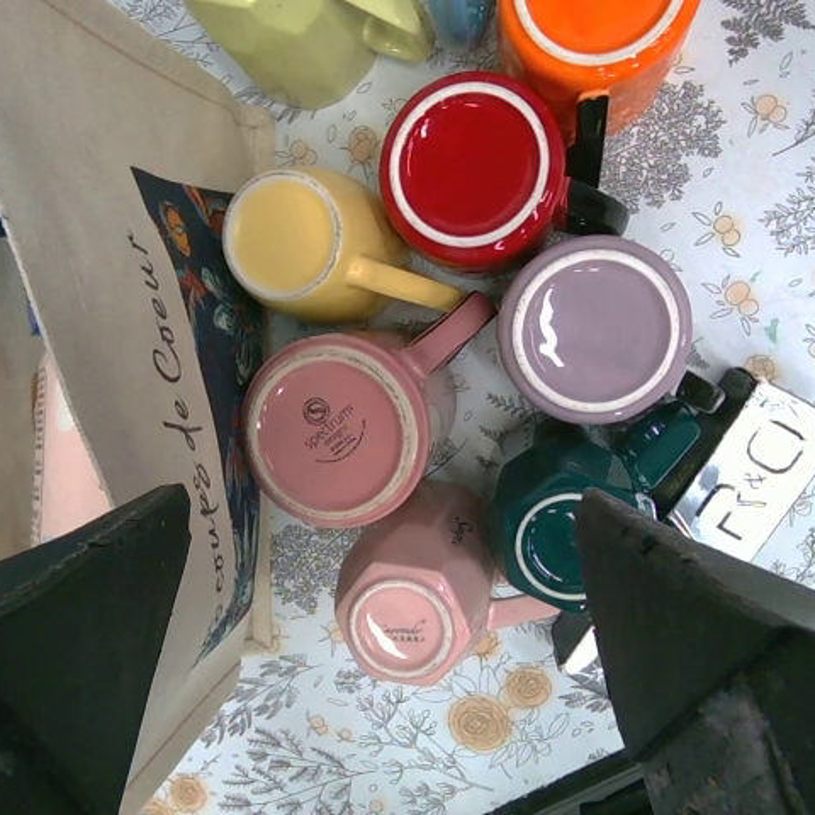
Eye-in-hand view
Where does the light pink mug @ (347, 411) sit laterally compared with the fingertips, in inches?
Roughly 0.6 in left.

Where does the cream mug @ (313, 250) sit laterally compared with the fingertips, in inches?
Roughly 1.2 in left.

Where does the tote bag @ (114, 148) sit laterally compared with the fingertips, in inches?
Roughly 3.8 in left.

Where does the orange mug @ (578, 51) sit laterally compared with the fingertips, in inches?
Roughly 3.2 in right.

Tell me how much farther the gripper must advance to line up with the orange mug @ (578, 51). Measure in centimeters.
21.0 cm.

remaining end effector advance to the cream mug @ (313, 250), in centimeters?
Looks like 15.9 cm.

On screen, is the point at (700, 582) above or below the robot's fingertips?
The point at (700, 582) appears below the robot's fingertips in the image.

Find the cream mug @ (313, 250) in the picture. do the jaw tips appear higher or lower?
In the picture, the jaw tips appear lower than the cream mug @ (313, 250).

